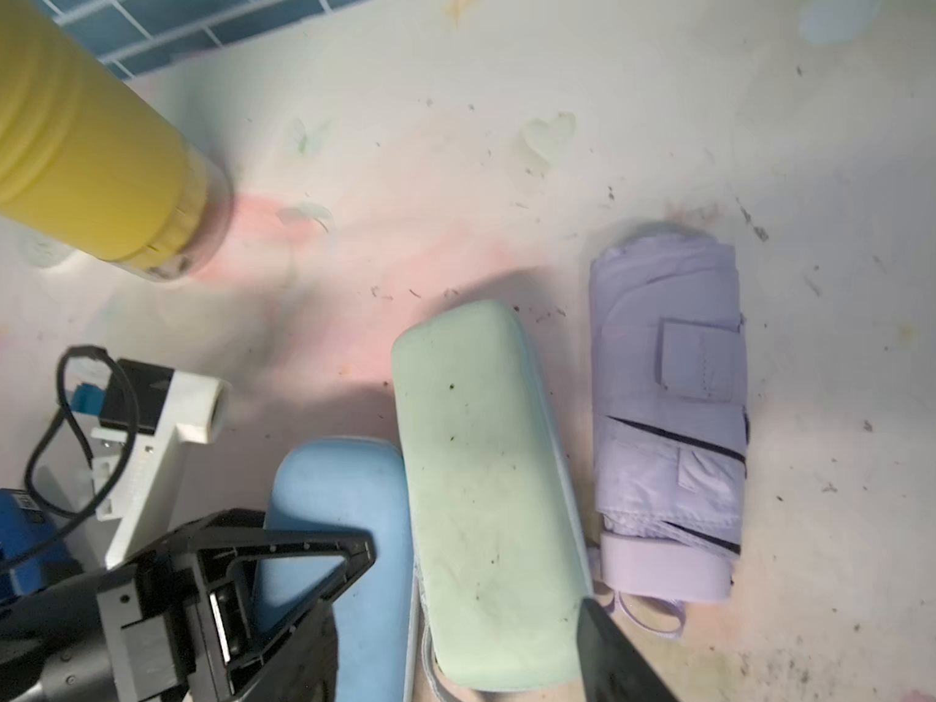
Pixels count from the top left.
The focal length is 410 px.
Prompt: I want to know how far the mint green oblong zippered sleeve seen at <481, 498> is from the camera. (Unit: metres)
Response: 0.197

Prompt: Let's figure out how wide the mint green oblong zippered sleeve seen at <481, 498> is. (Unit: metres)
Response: 0.078

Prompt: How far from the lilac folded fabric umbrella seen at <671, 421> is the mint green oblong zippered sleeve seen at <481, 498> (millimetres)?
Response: 92

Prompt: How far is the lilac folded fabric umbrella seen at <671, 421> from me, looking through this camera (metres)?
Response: 0.187

